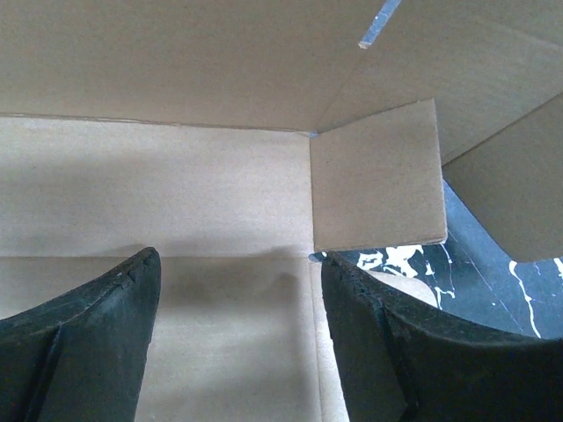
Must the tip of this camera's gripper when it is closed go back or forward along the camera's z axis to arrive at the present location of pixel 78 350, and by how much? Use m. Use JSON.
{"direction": "back", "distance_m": 0.072}

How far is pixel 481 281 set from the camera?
0.641ft

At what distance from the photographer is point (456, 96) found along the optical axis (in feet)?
0.48

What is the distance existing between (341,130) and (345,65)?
40 mm

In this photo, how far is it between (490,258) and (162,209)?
163mm

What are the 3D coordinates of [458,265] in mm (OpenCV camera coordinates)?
(86, 27, 195)

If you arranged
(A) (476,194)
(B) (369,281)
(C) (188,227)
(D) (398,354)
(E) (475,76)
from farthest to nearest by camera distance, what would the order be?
(A) (476,194)
(C) (188,227)
(E) (475,76)
(B) (369,281)
(D) (398,354)

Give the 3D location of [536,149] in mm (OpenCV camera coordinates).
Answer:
(99, -24, 158)

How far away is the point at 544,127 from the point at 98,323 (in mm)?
166

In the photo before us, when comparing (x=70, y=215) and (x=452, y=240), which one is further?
(x=452, y=240)

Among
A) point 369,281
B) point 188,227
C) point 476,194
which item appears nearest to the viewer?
point 369,281

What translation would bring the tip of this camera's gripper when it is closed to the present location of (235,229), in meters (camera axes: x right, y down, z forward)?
(-0.003, -0.011, 0.018)

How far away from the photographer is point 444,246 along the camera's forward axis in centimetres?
19.6

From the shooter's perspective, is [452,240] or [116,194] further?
[452,240]

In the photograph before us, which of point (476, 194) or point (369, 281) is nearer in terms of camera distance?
point (369, 281)

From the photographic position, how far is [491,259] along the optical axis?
0.660 feet

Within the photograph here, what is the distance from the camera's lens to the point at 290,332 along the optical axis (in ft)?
0.52

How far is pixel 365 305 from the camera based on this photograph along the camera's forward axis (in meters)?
0.10

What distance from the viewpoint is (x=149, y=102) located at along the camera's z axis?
0.506ft

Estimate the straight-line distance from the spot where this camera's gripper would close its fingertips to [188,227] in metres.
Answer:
0.03

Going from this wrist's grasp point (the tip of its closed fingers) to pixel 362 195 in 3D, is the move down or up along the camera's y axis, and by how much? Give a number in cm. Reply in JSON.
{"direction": "up", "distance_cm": 2.5}

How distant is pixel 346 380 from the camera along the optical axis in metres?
0.12

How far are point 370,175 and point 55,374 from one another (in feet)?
0.42

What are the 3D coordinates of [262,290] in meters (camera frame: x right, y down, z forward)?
(-0.008, 0.034, 0.162)

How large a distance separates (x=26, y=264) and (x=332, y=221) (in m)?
0.12

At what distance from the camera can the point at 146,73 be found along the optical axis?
136 millimetres

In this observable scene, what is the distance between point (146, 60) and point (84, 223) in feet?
0.23
